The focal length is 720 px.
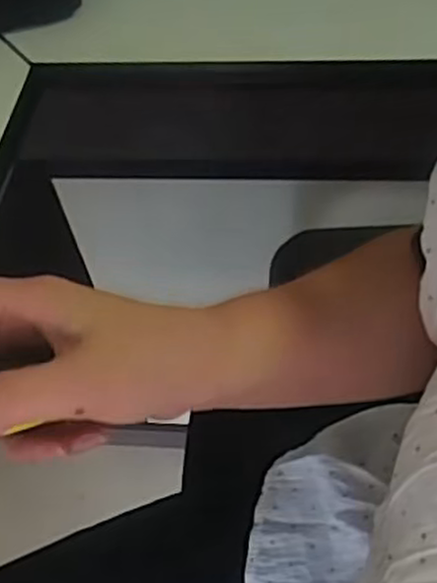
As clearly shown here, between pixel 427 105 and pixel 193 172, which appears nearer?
pixel 427 105

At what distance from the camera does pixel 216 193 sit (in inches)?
25.03

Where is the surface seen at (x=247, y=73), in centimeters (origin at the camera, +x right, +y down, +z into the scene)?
(2.0, -15.1, 48.9)

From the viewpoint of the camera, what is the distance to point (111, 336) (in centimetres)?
27.5

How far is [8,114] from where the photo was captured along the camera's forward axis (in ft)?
1.606

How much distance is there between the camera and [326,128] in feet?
1.768

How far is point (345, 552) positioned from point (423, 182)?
0.991ft

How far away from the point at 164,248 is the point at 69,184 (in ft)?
0.343

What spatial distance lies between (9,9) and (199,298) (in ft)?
1.031

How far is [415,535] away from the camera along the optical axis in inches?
11.22

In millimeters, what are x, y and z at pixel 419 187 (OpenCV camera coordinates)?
(169, -87, 600)

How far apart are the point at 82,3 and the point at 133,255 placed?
247 millimetres

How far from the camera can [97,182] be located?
0.641m

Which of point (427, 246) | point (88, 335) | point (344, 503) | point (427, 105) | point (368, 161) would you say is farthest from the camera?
point (368, 161)

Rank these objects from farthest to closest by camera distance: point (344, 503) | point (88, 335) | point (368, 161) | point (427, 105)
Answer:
point (368, 161), point (427, 105), point (344, 503), point (88, 335)

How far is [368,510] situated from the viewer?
0.449 m

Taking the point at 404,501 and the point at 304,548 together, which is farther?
the point at 304,548

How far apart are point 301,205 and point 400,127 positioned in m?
0.129

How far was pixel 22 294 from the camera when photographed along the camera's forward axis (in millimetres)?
283

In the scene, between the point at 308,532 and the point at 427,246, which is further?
the point at 308,532

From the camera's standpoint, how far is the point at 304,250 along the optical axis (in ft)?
1.827

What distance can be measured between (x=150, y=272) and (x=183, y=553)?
0.273 metres

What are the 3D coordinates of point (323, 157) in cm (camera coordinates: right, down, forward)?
(8.5, -10.9, 57.7)
